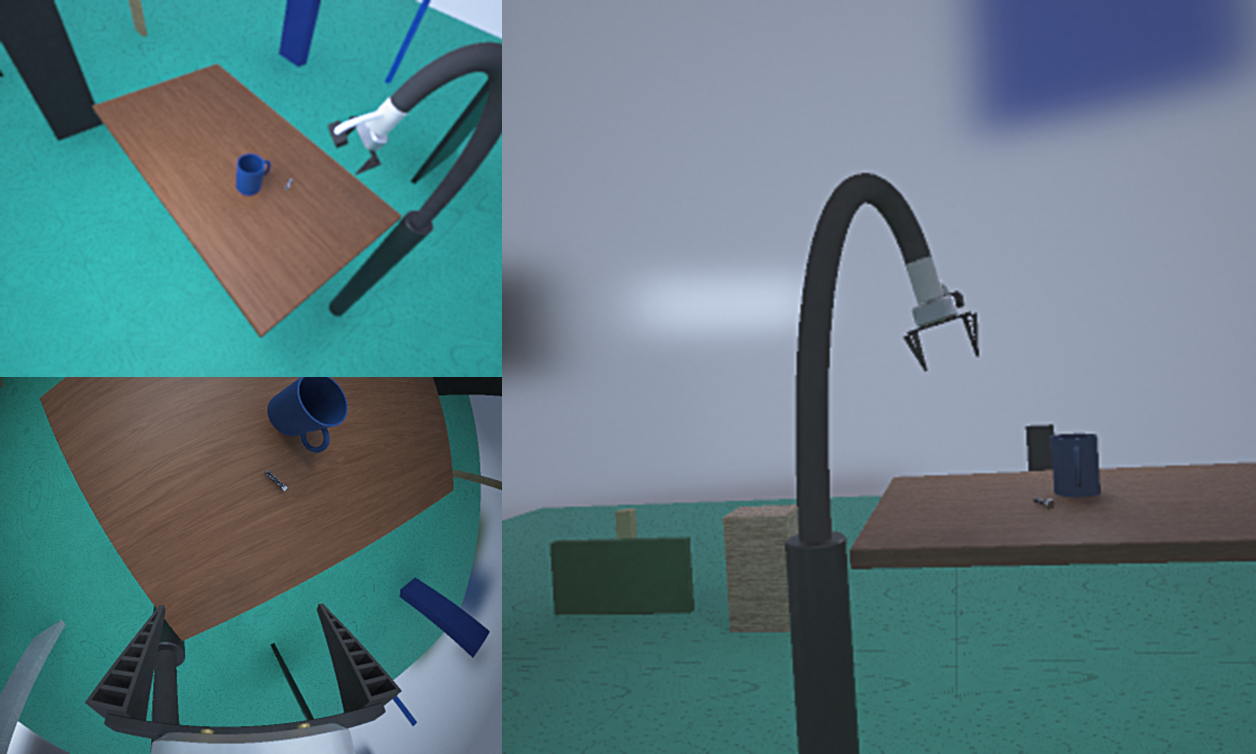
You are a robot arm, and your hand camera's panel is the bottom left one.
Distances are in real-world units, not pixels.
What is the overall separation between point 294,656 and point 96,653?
71.09 inches

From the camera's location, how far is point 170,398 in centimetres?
26.5

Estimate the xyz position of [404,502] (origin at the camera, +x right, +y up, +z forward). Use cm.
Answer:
(43.5, 17.9, 49.1)

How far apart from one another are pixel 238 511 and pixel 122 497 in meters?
0.202

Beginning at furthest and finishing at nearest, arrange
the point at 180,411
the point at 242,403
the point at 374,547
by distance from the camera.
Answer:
the point at 374,547 > the point at 242,403 > the point at 180,411

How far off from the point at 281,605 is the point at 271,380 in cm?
150.7

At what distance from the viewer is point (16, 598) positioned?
94.5 cm

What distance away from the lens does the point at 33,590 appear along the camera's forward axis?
3.265ft

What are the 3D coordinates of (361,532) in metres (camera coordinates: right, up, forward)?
(0.269, 0.080, 0.480)

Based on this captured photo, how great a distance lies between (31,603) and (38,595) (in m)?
0.128

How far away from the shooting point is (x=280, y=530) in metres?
0.416

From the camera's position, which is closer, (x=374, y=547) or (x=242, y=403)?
(x=242, y=403)

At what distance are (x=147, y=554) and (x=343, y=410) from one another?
15.98 inches

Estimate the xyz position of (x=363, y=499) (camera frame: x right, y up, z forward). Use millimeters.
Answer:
(264, 154, 446)

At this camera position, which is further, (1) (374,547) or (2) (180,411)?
(1) (374,547)

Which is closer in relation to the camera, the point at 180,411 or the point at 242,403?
the point at 180,411

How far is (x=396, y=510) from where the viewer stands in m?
0.491

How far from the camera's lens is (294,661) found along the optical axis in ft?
6.576

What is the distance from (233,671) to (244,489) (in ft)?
5.943

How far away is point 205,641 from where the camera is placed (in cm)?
158.0

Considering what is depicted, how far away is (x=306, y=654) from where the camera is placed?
6.591 feet

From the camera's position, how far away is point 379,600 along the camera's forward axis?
2.051 meters

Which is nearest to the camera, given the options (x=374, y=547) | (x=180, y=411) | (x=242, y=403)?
(x=180, y=411)
